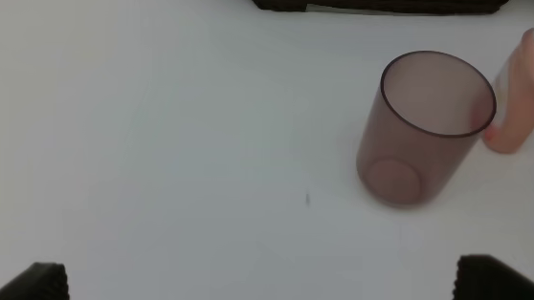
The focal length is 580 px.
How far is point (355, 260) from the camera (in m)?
0.41
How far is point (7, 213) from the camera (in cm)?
41.9
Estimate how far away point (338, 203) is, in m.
0.44
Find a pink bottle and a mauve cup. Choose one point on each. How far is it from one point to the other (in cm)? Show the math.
Pink bottle: at (520, 85), depth ~ 42.5 cm
Mauve cup: at (434, 103), depth ~ 41.2 cm
Gap in the image plane ~ 6.7 cm
Depth gap = 42.5 - 41.2 = 1.3 cm
Straight-line distance = sqrt(gap in the image plane**2 + depth gap**2) = sqrt(6.7**2 + 1.3**2) = 6.8 cm
